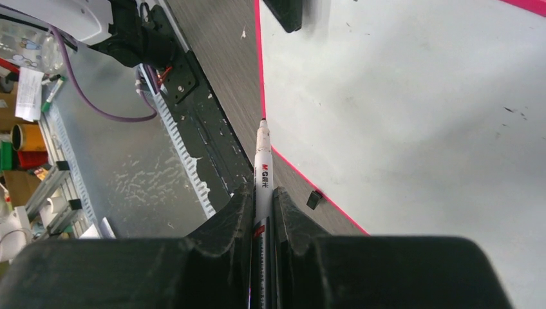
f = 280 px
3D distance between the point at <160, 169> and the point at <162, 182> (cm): 3
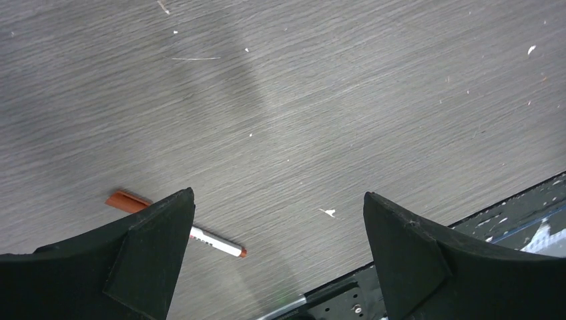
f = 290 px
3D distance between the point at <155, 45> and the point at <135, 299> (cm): 19
